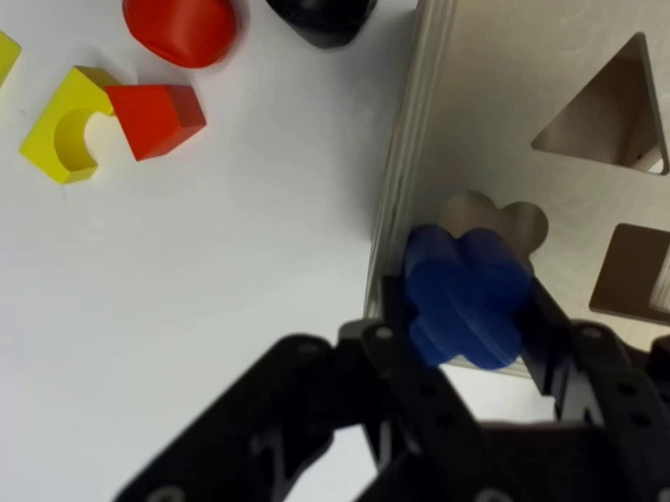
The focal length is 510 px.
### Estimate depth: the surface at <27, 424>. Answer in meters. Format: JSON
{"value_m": 0.385}

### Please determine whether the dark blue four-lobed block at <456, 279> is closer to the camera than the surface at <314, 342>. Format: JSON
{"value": false}

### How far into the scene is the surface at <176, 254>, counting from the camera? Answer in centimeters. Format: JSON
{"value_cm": 33.3}

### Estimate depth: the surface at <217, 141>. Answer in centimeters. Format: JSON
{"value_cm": 30.8}

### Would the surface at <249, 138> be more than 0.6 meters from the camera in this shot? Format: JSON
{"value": false}

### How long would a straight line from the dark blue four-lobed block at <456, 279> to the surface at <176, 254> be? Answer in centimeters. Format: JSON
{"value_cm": 22.7}

